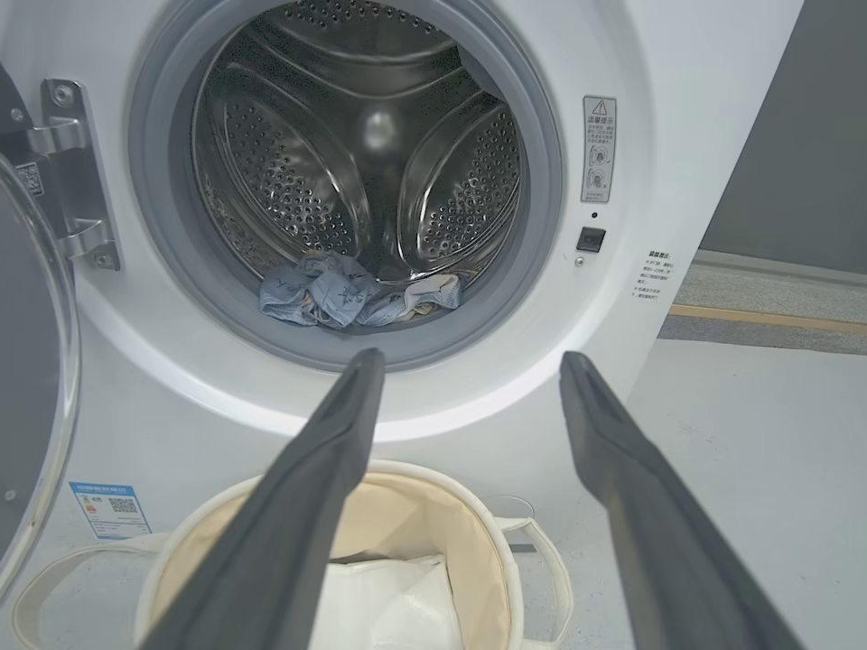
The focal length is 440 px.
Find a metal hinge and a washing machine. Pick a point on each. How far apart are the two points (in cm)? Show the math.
Metal hinge: at (60, 174), depth ≈ 29.1 cm
Washing machine: at (168, 143), depth ≈ 31.9 cm
Offset in the image plane ≈ 6.9 cm
Depth offset = 31.9 − 29.1 = 2.8 cm
Distance = √(offset in the image plane² + depth offset²) = √(6.9² + 2.8²) = 7.4 cm
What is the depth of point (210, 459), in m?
0.469
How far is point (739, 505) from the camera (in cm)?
85.3
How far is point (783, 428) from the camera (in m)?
1.093
